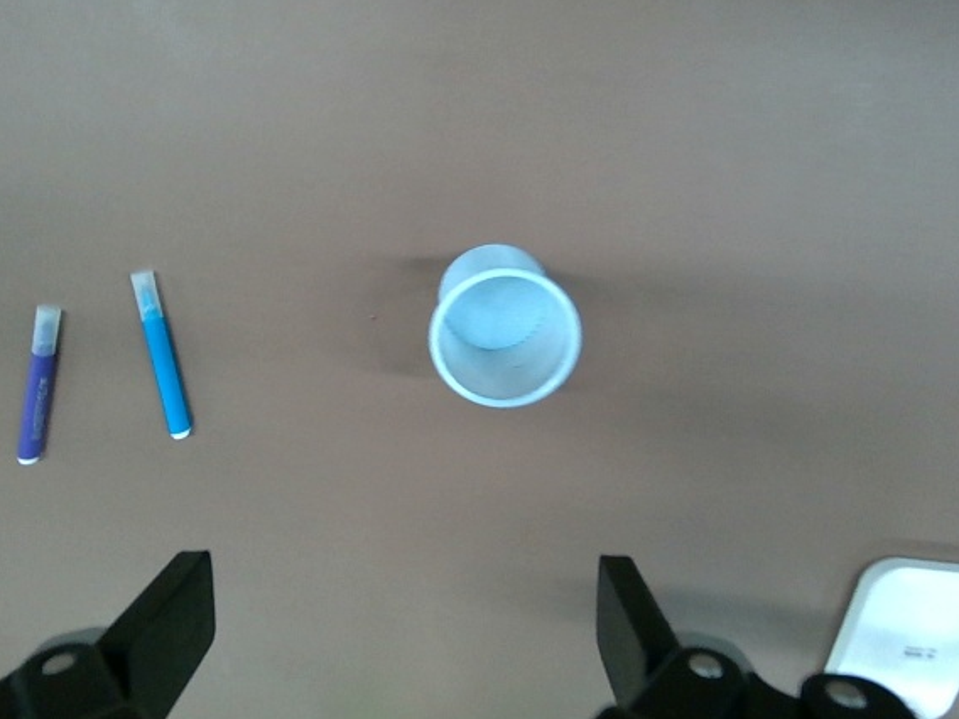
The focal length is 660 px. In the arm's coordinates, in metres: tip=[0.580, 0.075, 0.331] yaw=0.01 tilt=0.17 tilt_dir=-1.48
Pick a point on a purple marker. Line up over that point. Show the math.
Purple marker: pixel (49, 314)
Where the gripper would land: (431, 287)
Gap right in the picture ~ -0.283 m
Gap up in the picture ~ -0.016 m
Picture right, in the arm's axes = (cos(yaw), sin(yaw)) = (cos(0.01), sin(0.01)) = (1.000, 0.010)
Picture up, in the arm's axes = (-sin(yaw), cos(yaw)) = (-0.010, 1.000)
Move = gap right * picture right + gap up * picture up = -0.283 * (1.000, 0.010) + (-0.016) * (-0.010, 1.000) = (-0.283, -0.019) m
Target = tip + move = (0.580, 0.075) + (-0.283, -0.019) = (0.297, 0.056) m
Length of the move = sqrt((-0.283)**2 + (-0.019)**2) = 0.284 m
Lined up already (within 0.02 m)? 0.284 >= 0.02, so no
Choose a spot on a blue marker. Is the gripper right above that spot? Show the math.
Blue marker: pixel (166, 372)
Where the gripper would land: (431, 287)
Gap right in the picture ~ -0.202 m
Gap up in the picture ~ -0.061 m
Picture right, in the arm's axes = (cos(yaw), sin(yaw)) = (cos(0.01), sin(0.01)) = (1.000, 0.010)
Picture up, in the arm's axes = (-sin(yaw), cos(yaw)) = (-0.010, 1.000)
Move = gap right * picture right + gap up * picture up = -0.202 * (1.000, 0.010) + (-0.061) * (-0.010, 1.000) = (-0.201, -0.063) m
Target = tip + move = (0.580, 0.075) + (-0.201, -0.063) = (0.379, 0.012) m
Length of the move = sqrt((-0.201)**2 + (-0.063)**2) = 0.211 m
Lined up (within 0.02 m)? 0.211 >= 0.02, so no
